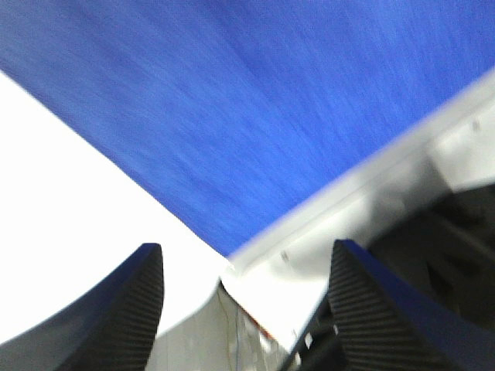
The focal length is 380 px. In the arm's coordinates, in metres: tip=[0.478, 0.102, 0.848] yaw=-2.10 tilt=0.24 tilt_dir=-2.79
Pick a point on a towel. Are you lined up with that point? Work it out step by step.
Towel: at (232, 108)
Going straight down, the gripper lands at: (207, 126)
Gap right in the picture ≈ 0.014 m
Gap up in the picture ≈ 0.009 m
Picture right, in the arm's axes = (cos(yaw), sin(yaw)) = (cos(-2.10), sin(-2.10)) = (-0.505, -0.863)
Picture up, in the arm's axes = (-sin(yaw), cos(yaw)) = (0.863, -0.505)
Move = gap right × picture right + gap up × picture up = 0.014 × (-0.505, -0.863) + 0.009 × (0.863, -0.505) = (0.001, -0.017) m
Goal = tip + move = (0.478, 0.102) + (0.001, -0.017) = (0.479, 0.085) m
Length of the move = √(0.001² + (-0.017)²) = 0.017 m
Lined up (within 0.02 m)? 0.017 < 0.02, so yes
